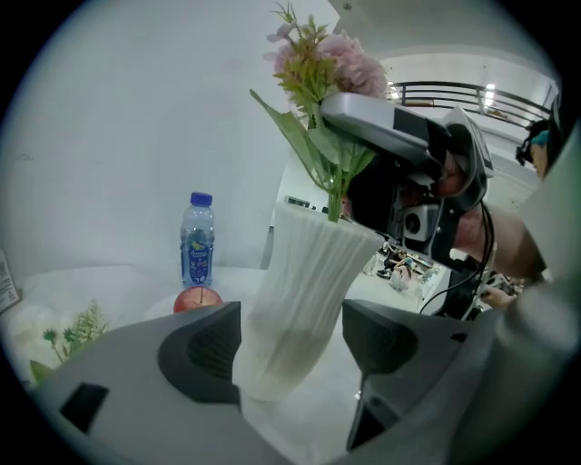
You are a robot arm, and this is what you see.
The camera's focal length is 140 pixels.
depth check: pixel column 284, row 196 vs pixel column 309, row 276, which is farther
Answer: Pixel column 284, row 196
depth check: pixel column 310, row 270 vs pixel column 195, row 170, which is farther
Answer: Pixel column 195, row 170
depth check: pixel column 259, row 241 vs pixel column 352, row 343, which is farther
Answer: Pixel column 259, row 241
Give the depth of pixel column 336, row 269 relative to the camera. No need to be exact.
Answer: 7 cm
